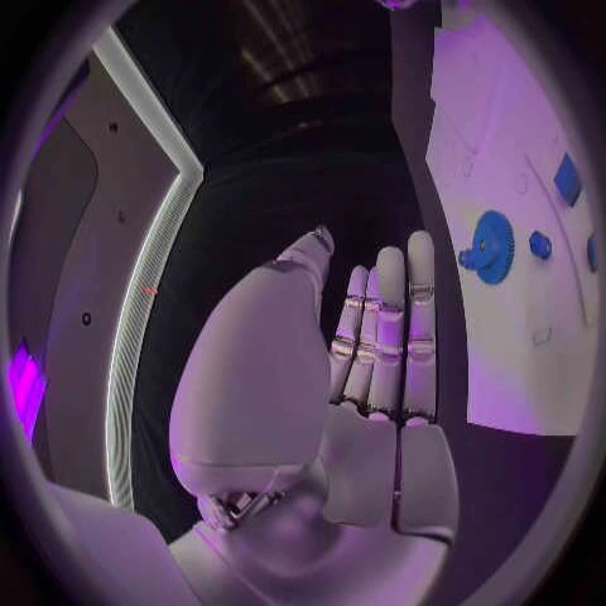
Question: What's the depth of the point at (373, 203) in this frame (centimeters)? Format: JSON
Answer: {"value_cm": 68.7}

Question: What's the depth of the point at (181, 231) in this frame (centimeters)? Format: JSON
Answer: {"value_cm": 115.8}

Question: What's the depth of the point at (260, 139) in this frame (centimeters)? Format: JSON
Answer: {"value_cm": 108.0}

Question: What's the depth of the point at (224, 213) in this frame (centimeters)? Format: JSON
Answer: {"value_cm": 99.6}

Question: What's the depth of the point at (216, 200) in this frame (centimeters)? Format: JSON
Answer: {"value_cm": 108.1}

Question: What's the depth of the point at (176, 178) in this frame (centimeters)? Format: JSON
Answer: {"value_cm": 114.2}

